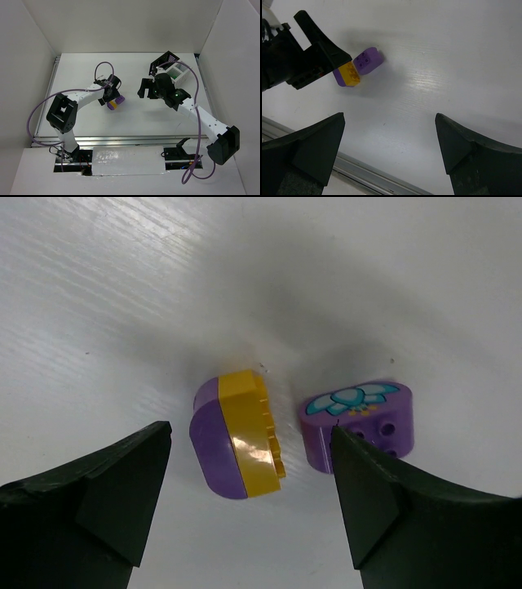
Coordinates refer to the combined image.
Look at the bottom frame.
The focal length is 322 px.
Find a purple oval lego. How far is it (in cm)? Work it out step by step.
Pixel: (359, 423)
Edge pixels: (304, 437), (413, 414)
Size in the image = sqrt((413 - 304)^2 + (437 - 414)^2) = 111 px
Physical size: about 5.9 cm
Distance = focal length * physical size / size in the image = 322 * 5.9 / 111 = 17.1 cm
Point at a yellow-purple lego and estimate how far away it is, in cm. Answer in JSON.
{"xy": [236, 438], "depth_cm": 16.5}
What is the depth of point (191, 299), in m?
0.166
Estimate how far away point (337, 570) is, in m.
0.257
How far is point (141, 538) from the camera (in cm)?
11.8
